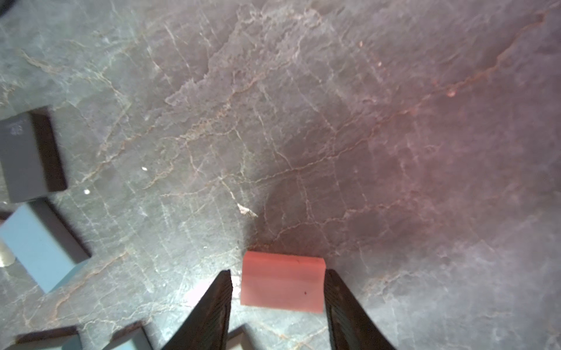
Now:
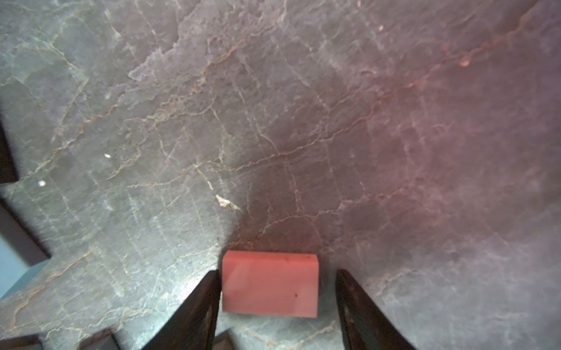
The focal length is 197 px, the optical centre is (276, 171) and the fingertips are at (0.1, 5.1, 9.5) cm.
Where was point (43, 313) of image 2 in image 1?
[82, 306]
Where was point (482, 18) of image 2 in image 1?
[465, 56]
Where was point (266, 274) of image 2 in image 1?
[281, 273]
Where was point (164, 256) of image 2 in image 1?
[191, 257]
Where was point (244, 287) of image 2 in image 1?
[259, 286]
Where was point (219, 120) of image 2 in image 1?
[242, 139]
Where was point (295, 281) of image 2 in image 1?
[305, 280]
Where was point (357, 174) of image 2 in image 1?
[360, 187]
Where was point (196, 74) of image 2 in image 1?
[223, 101]
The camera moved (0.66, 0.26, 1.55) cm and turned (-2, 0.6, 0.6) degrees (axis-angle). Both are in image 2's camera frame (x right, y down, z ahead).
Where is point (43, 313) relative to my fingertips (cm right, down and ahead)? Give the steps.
In image 1: (82, 306)
Lens distortion: small
Corrected for the turn = (82, 306) rotated by (2, -0.6, -0.6) degrees = (84, 299)
Parallax in x = 84 - 43 = 41 px
Pixels from centre = 84 - 276 = -192 px
Depth = (focal length · move right - pixels from centre · move ahead) / parallax = (197 · 0.66 - (-192) · 1.55) / 41 = (130.02 - (-297.6)) / 41 = 427.62 / 41 = 10.4 cm
Right of the camera ≈ -12.3 cm
Down from the camera ≈ 7.0 cm
Offset = (right, down, depth) - fingertips = (-12.3, 7.0, 10.4) - (0.1, 5.1, 9.5) = (-12.4, 1.9, 0.9) cm
Between the fingers? no
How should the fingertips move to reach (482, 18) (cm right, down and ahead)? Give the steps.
In image 1: (465, 56)
Lens distortion: small
Corrected for the turn = (465, 56) rotated by (2, -0.6, -0.6) degrees = (464, 46)
Parallax in y = 46 - 18 = 28 px
Pixels from centre = 46 - 171 = -125 px
Depth = (focal length · move down - pixels from centre · move ahead) / parallax = (197 · 0.26 - (-125) · 1.55) / 28 = (51.22 - (-193.75)) / 28 = 244.97 / 28 = 8.7 cm
Right of the camera ≈ 9.1 cm
Down from the camera ≈ -6.4 cm
Offset = (right, down, depth) - fingertips = (9.1, -6.4, 8.7) - (0.1, 5.1, 9.5) = (9.0, -11.5, -0.8) cm
Between the fingers? no
